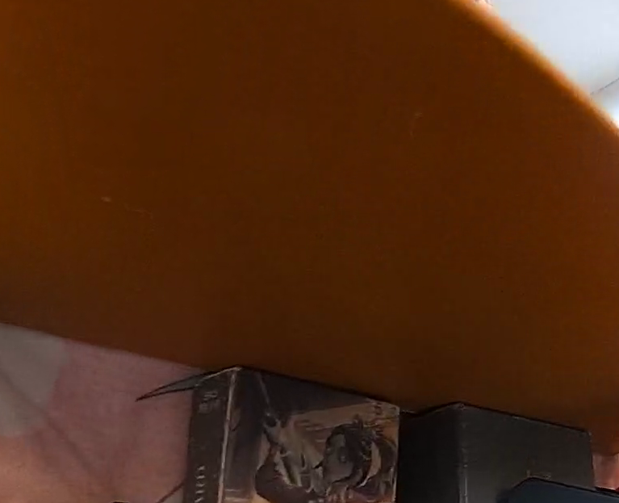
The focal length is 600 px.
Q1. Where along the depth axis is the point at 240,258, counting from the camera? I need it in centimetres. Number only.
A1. 9.8

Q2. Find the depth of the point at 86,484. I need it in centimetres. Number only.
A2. 11.9

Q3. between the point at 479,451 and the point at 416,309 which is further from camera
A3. point at 479,451

